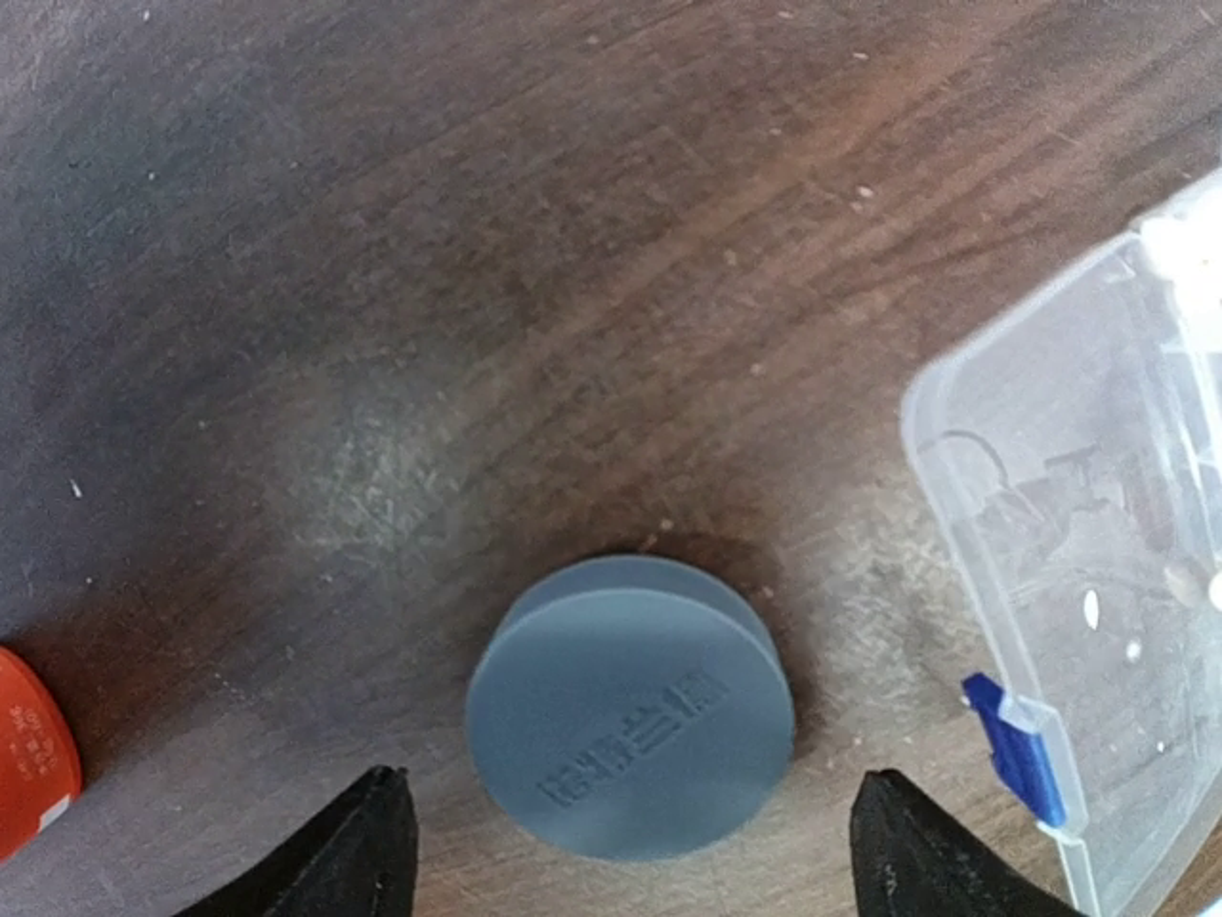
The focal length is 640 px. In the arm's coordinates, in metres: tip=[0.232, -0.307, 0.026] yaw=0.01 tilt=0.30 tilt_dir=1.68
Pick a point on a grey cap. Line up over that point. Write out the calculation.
Grey cap: at (631, 705)
Spot straight below the gripper: (635, 810)
Gap right in the image ≈ -0.001 m
Gap up in the image ≈ 0.020 m
Image right, in the arm's axes = (cos(yaw), sin(yaw)) = (cos(0.01), sin(0.01)) = (1.000, 0.010)
Image up, in the arm's axes = (-sin(yaw), cos(yaw)) = (-0.010, 1.000)
Move = gap right × image right + gap up × image up = -0.001 × (1.000, 0.010) + 0.020 × (-0.010, 1.000) = (-0.001, 0.020) m
Goal = tip + move = (0.232, -0.307) + (-0.001, 0.020) = (0.231, -0.287) m
Length of the move = √((-0.001)² + 0.020²) = 0.02002 m
Already lined up (within 0.02 m)? 0.02002 ≥ 0.02, so no
